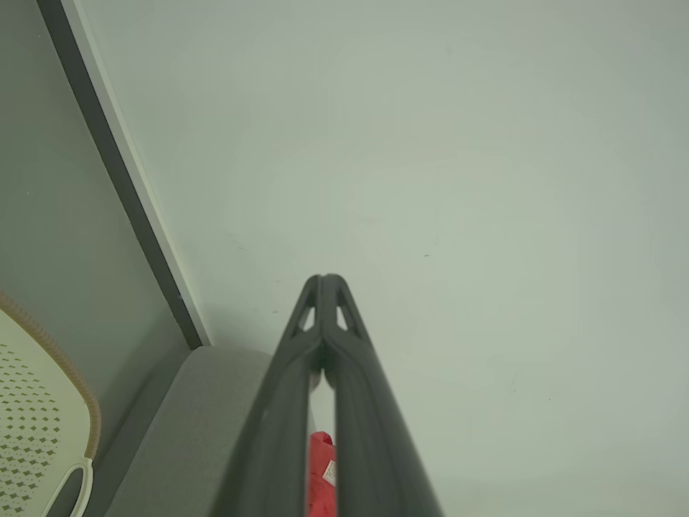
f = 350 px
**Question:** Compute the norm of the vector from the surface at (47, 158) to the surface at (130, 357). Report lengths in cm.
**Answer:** ~39.8 centimetres.

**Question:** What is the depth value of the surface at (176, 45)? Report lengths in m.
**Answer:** ~0.519 metres.

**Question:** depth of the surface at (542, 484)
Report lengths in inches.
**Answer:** ~40.9 inches.

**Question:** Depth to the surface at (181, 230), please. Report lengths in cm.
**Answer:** ~69.1 centimetres.

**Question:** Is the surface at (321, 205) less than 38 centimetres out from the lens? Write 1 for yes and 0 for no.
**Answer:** 0

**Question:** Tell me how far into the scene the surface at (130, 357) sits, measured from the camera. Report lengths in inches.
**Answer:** ~26.5 inches.

